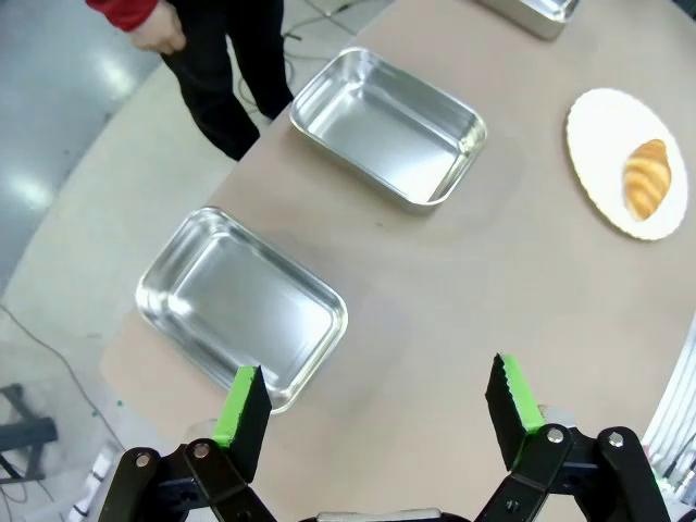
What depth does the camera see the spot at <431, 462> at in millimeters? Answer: Approximately 363 millimeters
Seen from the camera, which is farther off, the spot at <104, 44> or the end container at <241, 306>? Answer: The spot at <104, 44>
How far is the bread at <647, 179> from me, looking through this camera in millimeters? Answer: Approximately 385 millimeters
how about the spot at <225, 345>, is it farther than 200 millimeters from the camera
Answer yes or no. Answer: Yes
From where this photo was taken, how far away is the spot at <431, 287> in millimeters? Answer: Approximately 398 millimeters
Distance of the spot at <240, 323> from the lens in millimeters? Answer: Approximately 386 millimeters
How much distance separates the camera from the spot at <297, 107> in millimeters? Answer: Approximately 374 millimeters
